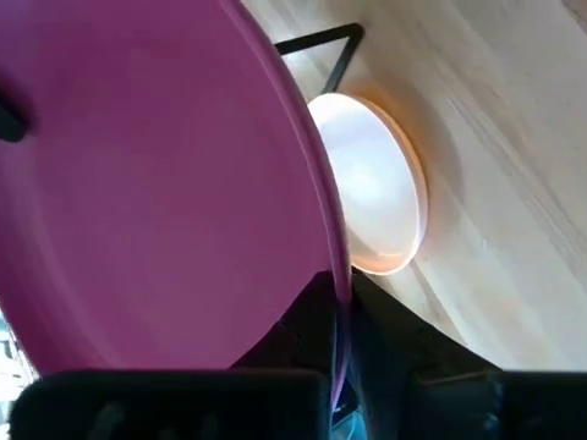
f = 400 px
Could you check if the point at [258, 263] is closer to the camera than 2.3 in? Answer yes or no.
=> No
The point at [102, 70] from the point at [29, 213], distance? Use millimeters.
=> Around 88 mm
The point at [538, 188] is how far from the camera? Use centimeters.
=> Around 24.7 cm
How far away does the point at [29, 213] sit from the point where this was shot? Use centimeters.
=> Around 19.1 cm
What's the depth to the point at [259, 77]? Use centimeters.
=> Around 10.7 cm
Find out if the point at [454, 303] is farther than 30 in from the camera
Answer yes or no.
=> No
